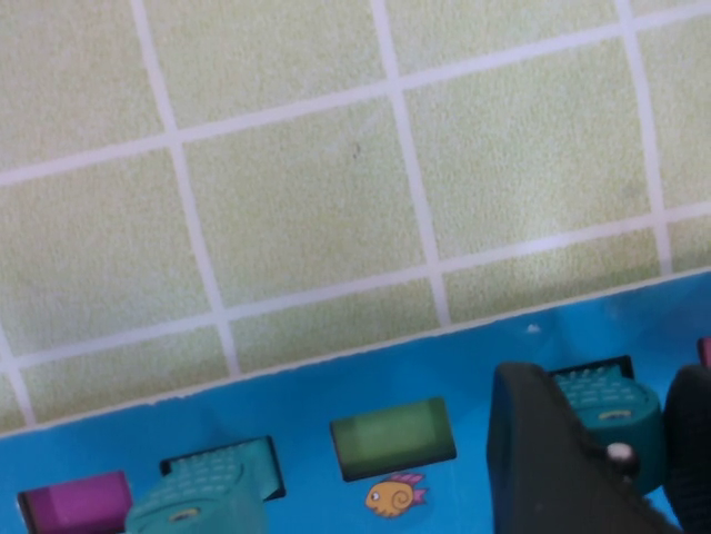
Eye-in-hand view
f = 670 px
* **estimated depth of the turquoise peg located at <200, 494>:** 0.121 m
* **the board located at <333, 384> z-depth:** 0.139 m
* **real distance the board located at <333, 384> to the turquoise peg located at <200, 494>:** 0.034 m
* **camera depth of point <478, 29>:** 0.135 m
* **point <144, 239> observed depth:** 0.142 m
